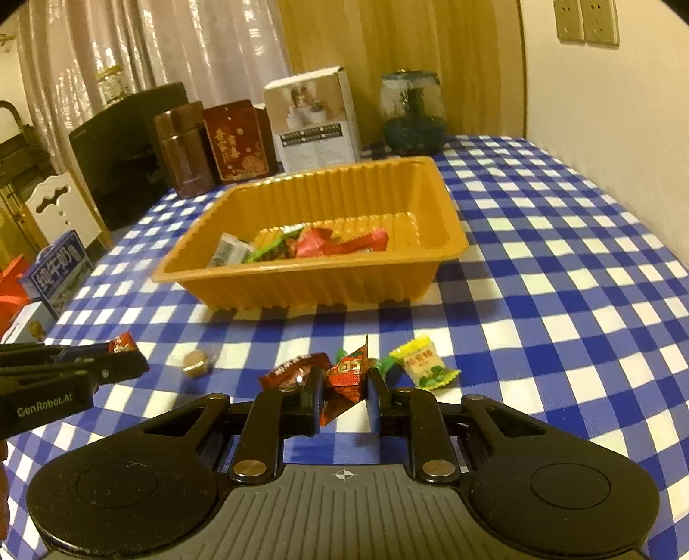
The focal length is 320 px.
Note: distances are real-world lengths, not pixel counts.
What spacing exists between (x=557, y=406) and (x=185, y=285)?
0.320m

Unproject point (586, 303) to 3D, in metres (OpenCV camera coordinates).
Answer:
(0.217, 0.005, 0.230)

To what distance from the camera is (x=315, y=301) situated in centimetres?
28.6

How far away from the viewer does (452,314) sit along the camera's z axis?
0.254 m

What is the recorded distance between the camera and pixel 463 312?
254 mm

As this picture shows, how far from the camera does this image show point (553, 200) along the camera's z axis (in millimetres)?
373

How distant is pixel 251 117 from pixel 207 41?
3.679 ft

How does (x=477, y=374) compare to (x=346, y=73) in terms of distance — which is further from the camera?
(x=346, y=73)

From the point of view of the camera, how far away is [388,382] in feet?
0.705

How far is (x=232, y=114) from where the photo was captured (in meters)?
0.507

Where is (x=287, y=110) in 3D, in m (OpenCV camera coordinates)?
(-0.096, -0.320, 0.478)

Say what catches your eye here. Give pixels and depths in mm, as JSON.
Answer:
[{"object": "red packet", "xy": [345, 379], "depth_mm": 131}, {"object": "bench", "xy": [560, 302], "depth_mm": 239}]

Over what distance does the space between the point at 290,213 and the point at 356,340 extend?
0.229m

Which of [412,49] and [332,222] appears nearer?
[332,222]

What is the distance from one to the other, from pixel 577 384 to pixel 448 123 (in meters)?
0.623

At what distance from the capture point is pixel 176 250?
11.59 inches

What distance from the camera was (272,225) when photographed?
0.422 m

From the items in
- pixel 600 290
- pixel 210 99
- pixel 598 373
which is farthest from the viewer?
pixel 210 99
